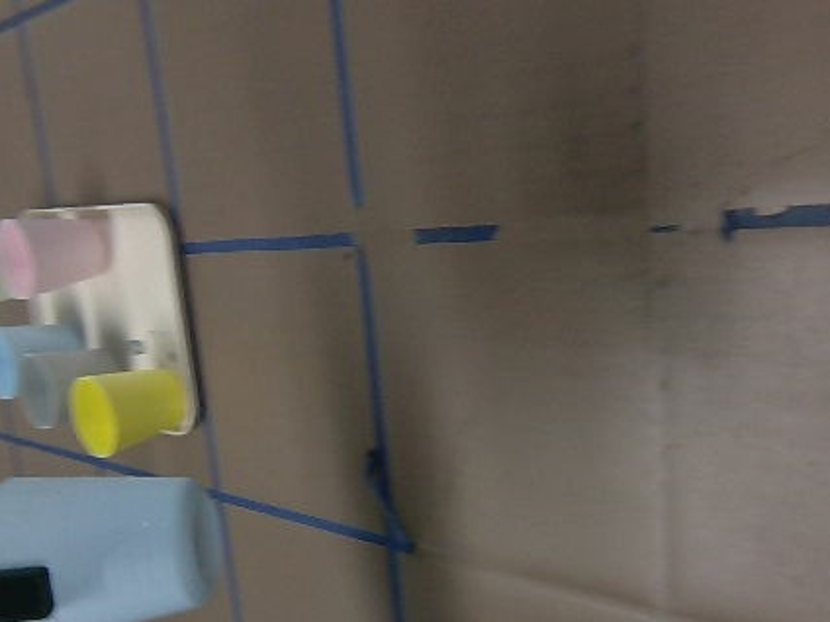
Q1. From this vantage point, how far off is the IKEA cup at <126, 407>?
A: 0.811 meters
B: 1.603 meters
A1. A: 0.811 meters

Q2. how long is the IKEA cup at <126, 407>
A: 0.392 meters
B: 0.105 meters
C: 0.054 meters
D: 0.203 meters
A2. B: 0.105 meters

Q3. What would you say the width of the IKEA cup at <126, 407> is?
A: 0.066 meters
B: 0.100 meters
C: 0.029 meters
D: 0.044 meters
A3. A: 0.066 meters

